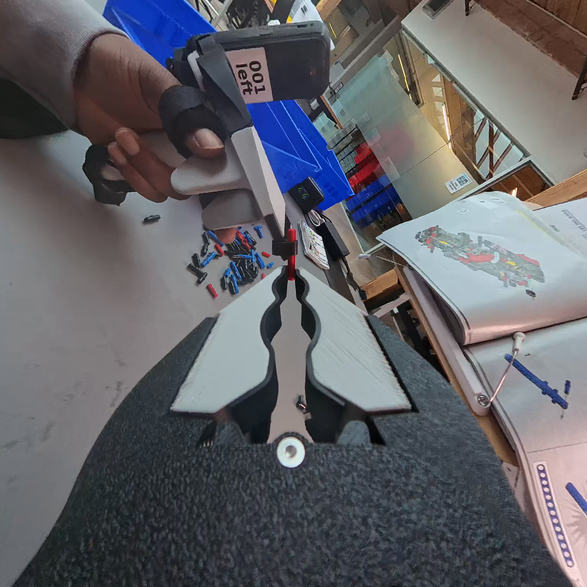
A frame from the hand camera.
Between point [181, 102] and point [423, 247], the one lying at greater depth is point [423, 247].
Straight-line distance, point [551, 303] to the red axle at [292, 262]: 33.7cm.
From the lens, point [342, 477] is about 4.8cm away.
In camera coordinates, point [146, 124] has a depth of 17.2cm.
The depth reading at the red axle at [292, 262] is 14.2cm.
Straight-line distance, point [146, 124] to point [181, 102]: 4.8cm.
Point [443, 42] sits 404.4cm from the camera.
